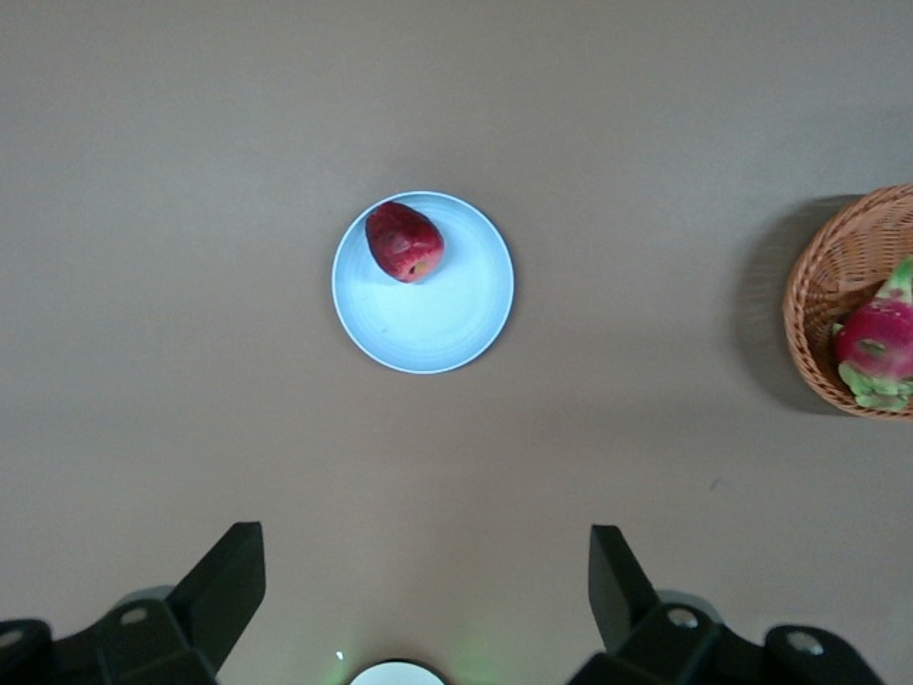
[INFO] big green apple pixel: Can't see any big green apple.
